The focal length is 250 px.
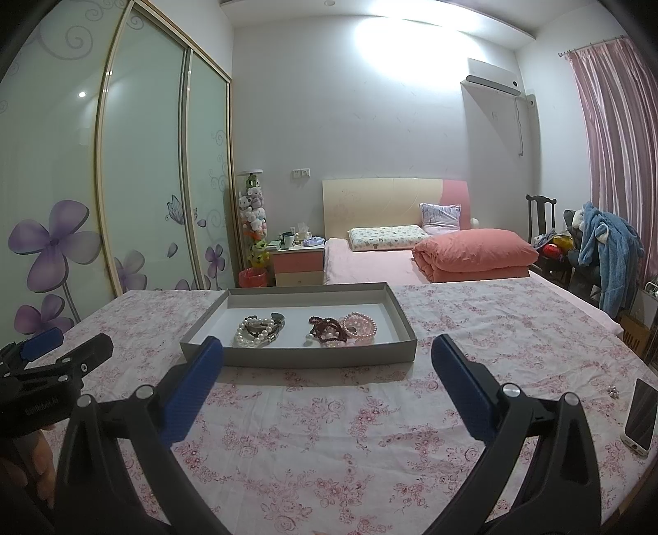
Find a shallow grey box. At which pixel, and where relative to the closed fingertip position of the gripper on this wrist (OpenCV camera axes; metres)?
[304, 356], offset (-0.030, 0.073, 0.173)

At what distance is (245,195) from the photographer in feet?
7.107

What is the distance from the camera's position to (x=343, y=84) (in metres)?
2.022

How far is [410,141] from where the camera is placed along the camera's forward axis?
2182mm

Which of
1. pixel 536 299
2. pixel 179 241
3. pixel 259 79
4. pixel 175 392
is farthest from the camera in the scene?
pixel 259 79

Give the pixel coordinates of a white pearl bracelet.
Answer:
(252, 334)

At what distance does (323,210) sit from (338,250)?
0.507 meters

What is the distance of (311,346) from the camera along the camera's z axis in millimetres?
359

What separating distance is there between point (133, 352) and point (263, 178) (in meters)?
2.250

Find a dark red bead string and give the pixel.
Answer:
(327, 329)

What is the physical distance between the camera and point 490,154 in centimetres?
216.6

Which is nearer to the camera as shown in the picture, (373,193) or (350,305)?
(350,305)

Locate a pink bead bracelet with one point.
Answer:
[360,325]

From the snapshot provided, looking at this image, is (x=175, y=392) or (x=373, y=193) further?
(x=373, y=193)

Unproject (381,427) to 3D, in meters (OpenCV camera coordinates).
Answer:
(0.053, 0.158, 0.212)

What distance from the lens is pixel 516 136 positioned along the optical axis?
2075mm

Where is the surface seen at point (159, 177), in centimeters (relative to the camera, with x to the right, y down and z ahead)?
(-101.5, -55.2, 120.8)

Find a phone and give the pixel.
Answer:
(642, 416)

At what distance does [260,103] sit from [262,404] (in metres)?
2.639

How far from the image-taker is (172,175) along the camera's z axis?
1339mm

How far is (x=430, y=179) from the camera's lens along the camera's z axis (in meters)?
2.235

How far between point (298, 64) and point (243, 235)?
1.872 metres
